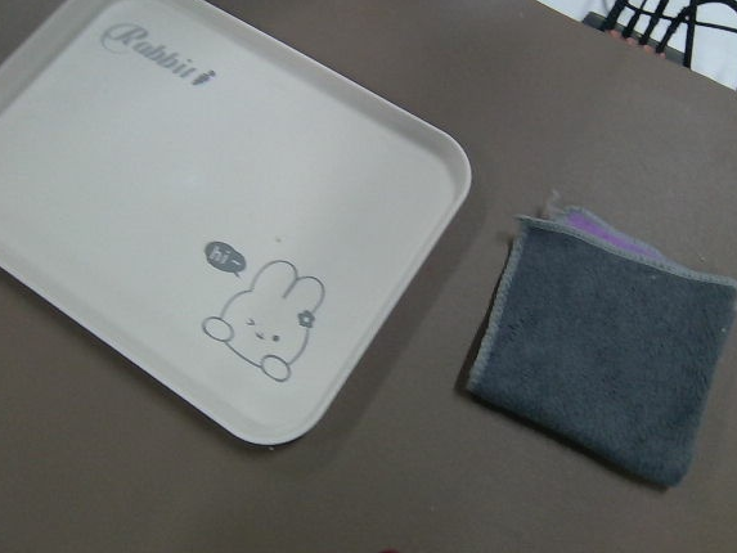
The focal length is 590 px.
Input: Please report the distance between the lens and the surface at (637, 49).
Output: 16.3 in
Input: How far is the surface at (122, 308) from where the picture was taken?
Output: 13.7 in
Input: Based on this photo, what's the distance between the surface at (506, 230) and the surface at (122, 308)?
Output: 9.3 in
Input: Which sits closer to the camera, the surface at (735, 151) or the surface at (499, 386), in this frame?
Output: The surface at (499, 386)
